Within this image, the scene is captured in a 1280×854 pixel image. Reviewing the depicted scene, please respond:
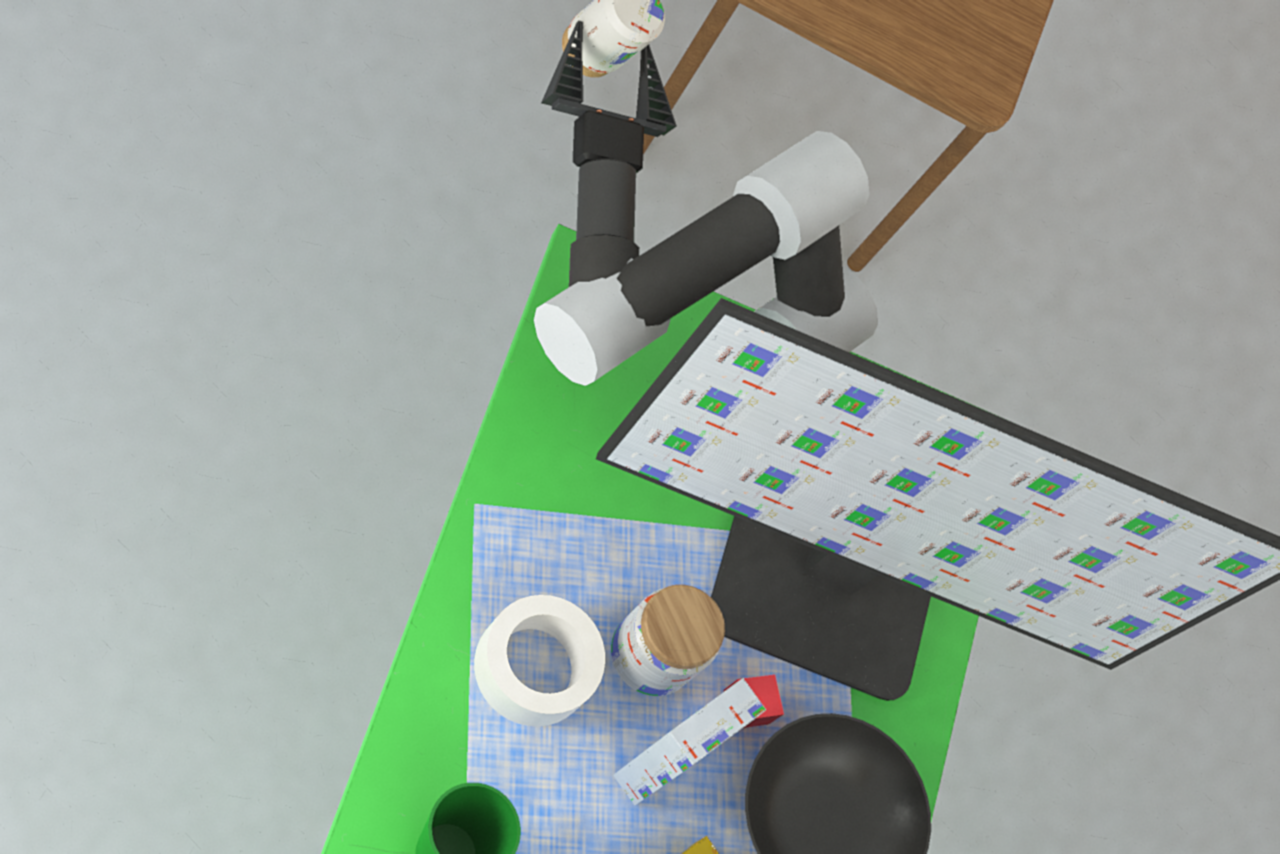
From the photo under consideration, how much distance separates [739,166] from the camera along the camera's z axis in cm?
319.8

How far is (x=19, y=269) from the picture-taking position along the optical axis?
277.3 cm

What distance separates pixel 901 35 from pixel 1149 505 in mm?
1212

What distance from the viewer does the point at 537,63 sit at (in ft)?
10.347

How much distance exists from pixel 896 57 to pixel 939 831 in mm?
1062

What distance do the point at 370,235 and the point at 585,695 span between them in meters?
1.211

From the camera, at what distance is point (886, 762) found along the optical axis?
2001mm

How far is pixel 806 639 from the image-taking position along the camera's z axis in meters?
2.048

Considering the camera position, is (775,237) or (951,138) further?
(951,138)

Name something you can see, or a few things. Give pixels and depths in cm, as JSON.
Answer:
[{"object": "box", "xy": [689, 741], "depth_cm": 180.1}]

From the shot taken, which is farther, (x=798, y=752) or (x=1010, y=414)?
(x=1010, y=414)

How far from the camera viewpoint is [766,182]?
6.009 ft

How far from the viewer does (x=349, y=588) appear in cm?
274.9

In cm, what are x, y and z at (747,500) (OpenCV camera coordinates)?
(10.0, 6.9, 194.1)

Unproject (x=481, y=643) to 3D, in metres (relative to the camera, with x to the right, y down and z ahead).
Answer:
(-0.147, 0.201, 1.931)

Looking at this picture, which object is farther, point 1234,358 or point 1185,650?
point 1234,358

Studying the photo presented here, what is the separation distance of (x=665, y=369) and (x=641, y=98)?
1.060 feet

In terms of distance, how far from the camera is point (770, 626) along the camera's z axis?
2.041 m
